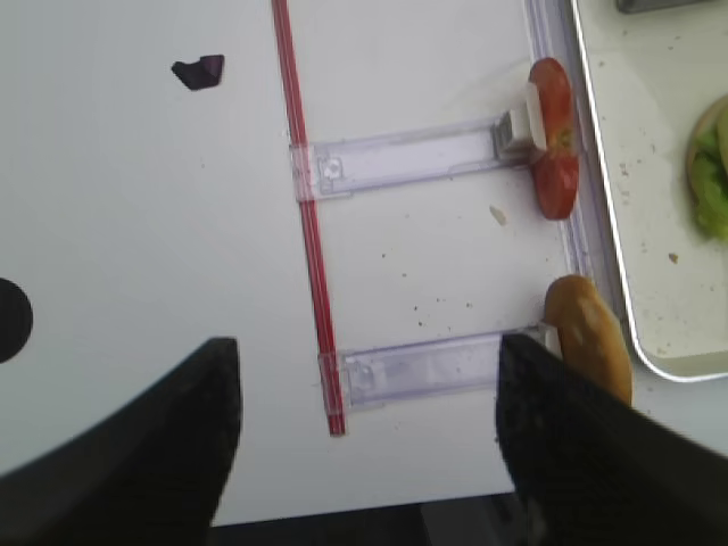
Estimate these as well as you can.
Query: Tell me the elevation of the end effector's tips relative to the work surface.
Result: 24.1 cm.
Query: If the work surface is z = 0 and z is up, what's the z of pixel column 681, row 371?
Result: 1.7 cm.
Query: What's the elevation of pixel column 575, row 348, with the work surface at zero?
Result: 6.6 cm.
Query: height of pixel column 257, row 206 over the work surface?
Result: 0.0 cm.
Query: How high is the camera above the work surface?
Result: 36.4 cm.
